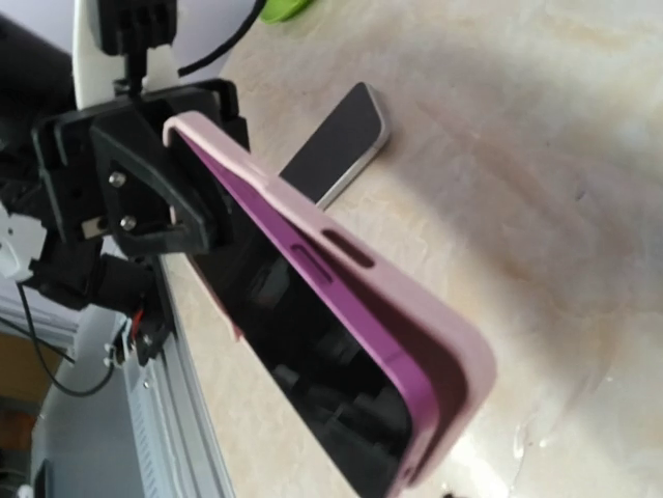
From where the picture was taken, point (537, 340) is about 22.7 centimeters away.
Between point (598, 209) and point (87, 445), the more distant from the lens is point (87, 445).
The distance from the camera to point (450, 391) is 12.7 centimeters.
Weighing point (169, 361) against point (58, 439) for camera distance, the nearer is point (169, 361).
